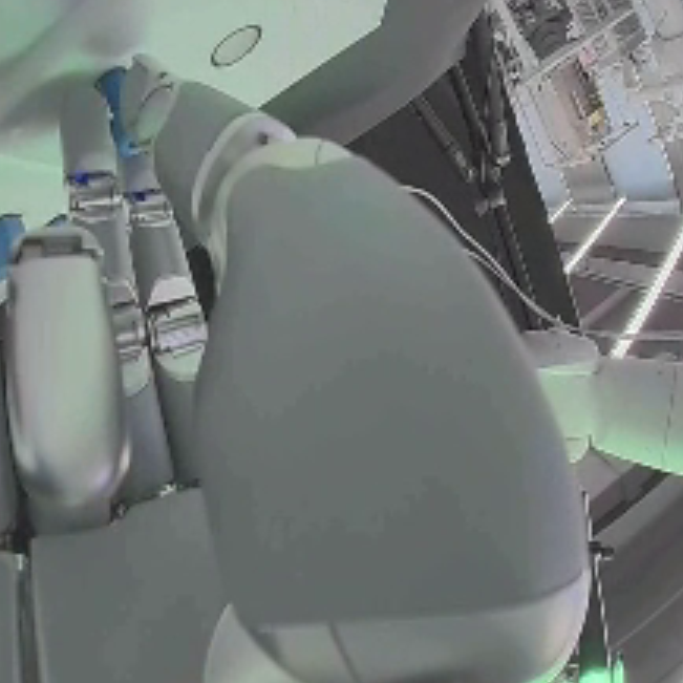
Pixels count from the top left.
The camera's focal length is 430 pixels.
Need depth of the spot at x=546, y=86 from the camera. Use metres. 3.196m.
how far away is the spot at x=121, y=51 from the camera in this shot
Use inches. 3.9in.
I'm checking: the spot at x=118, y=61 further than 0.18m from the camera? No.
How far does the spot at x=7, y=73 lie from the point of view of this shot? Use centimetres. 7.6cm.
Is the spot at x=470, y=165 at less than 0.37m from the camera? No.
